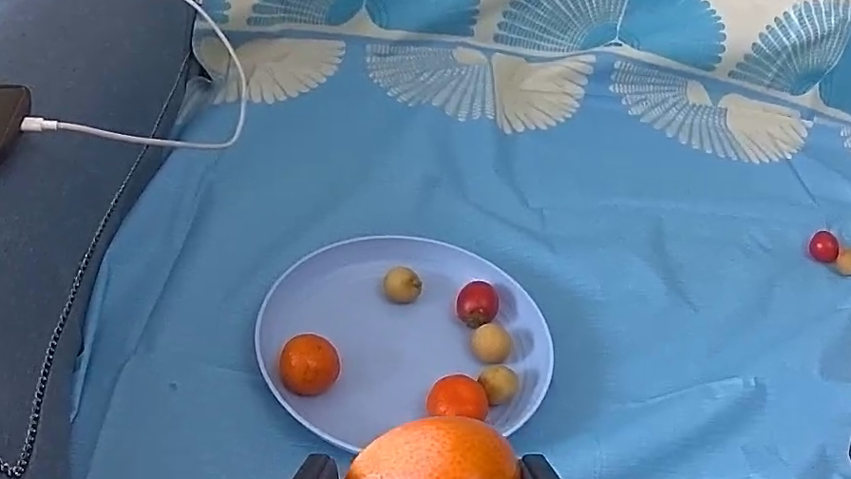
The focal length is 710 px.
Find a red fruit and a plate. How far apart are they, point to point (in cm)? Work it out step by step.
Red fruit: at (823, 245), depth ≈ 61.1 cm
Plate: at (309, 416), depth ≈ 43.4 cm
Gap across the image ≈ 47.5 cm
Depth gap = 61.1 - 43.4 = 17.7 cm
Total distance = √(gap across the image² + depth gap²) = √(47.5² + 17.7²) = 50.7 cm
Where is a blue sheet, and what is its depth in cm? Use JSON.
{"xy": [641, 312], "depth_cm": 54.4}
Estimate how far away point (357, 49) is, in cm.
77.8
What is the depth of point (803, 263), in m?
0.61
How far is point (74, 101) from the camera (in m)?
0.45
